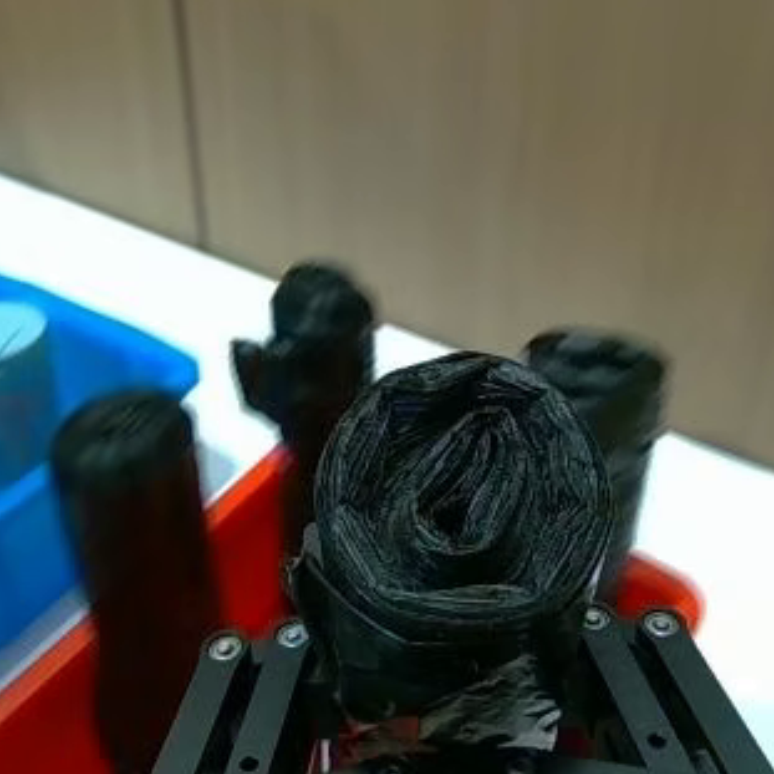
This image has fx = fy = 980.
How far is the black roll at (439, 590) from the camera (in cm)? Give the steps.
Real size ≈ 5.7 cm
Opposite edges: (406, 716), (502, 358)
Size in pixels = √((502 - 406)² + (716 - 358)²) = 371 px
Distance = focal length × real size / size in pixels = 980 × 5.7 / 371 = 15.1 cm
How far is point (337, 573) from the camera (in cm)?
14.5
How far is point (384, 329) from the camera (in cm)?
60.2
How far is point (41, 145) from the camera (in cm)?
72.3
